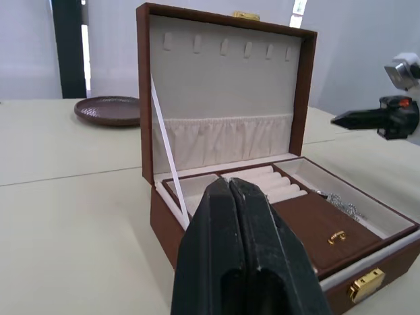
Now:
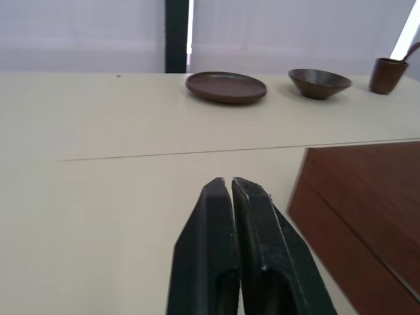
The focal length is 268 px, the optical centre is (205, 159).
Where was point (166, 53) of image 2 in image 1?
[62, 79]
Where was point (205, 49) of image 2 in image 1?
[104, 74]
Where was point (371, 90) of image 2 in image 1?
hidden
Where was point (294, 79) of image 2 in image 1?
hidden
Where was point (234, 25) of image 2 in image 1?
[131, 52]
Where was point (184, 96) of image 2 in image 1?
[73, 121]
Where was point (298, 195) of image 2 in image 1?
[154, 207]
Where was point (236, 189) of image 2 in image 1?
on the gripper
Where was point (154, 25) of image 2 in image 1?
[46, 51]
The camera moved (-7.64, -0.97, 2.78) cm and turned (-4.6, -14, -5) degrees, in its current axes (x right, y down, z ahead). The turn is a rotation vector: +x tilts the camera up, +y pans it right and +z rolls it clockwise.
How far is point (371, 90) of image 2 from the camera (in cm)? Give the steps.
In image 1: hidden, so can't triangulate
Depth ≈ 68.4 cm
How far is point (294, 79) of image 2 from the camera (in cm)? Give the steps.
In image 1: hidden, so can't triangulate
Depth ≈ 56.8 cm
